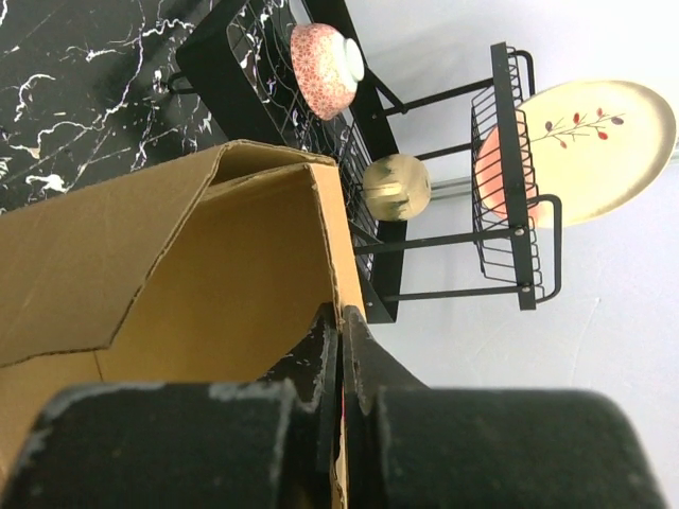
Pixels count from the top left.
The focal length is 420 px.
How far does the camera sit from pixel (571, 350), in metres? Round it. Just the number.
0.56

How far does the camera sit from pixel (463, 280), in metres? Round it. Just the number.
0.68

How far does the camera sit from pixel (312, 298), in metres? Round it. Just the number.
0.18

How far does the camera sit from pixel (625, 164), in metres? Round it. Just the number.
0.47

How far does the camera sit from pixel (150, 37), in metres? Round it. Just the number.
0.32

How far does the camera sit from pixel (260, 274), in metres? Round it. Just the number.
0.19

